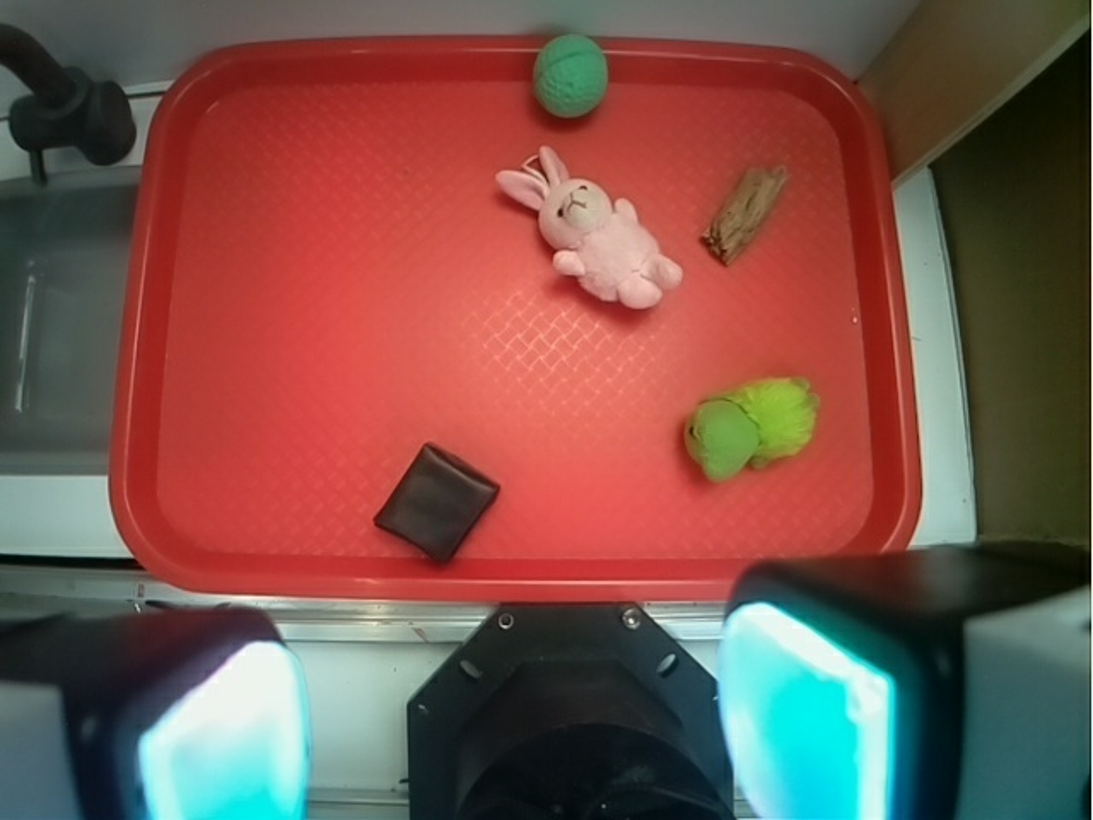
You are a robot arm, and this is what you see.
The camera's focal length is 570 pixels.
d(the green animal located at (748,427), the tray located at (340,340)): 212 mm
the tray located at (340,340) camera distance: 298 mm
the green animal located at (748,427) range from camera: 269 mm
